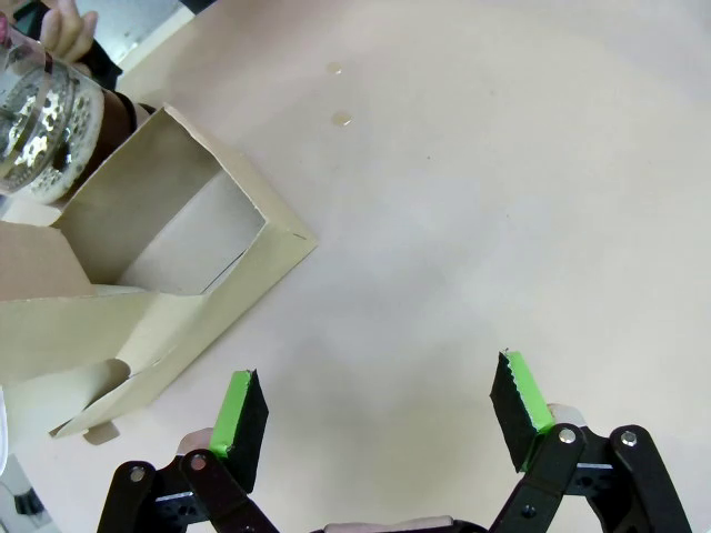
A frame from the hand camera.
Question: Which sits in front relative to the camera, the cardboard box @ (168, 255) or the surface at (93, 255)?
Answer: the surface at (93, 255)

